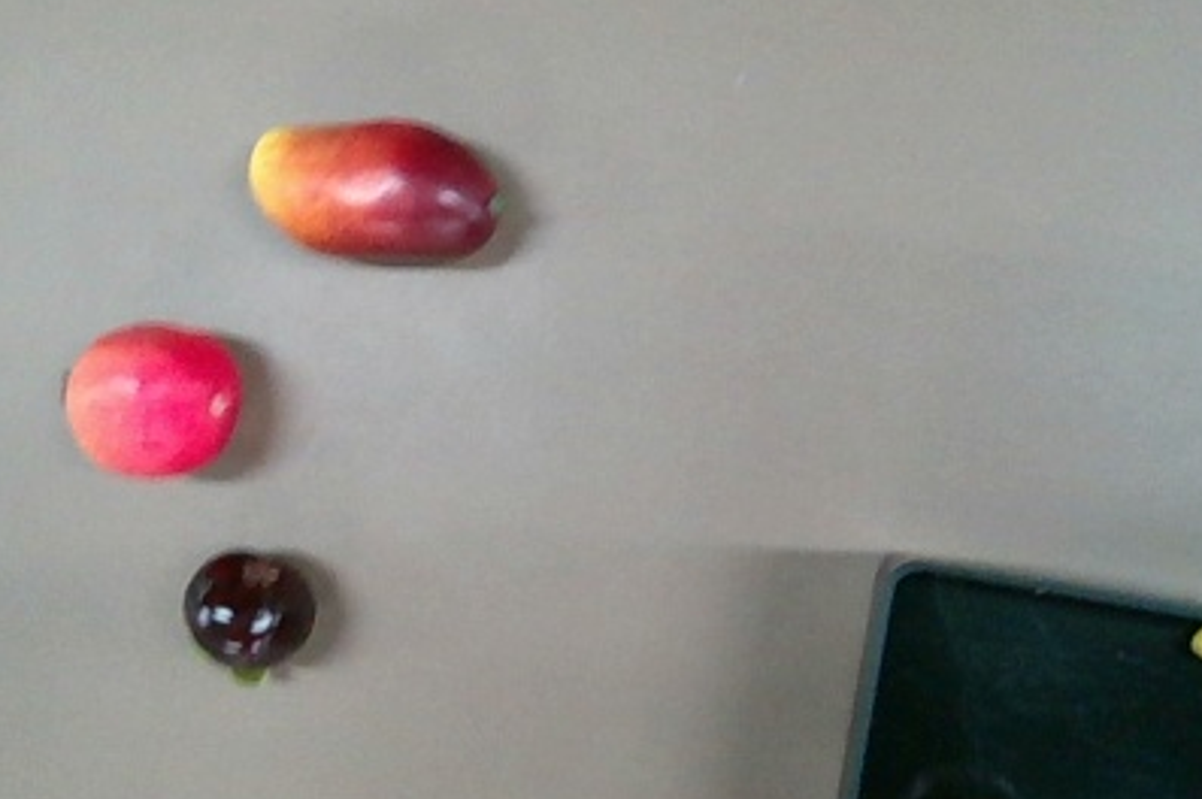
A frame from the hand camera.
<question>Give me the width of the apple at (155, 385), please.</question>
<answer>Approximately 80 millimeters</answer>
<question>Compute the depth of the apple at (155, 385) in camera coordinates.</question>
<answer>Approximately 536 millimeters</answer>
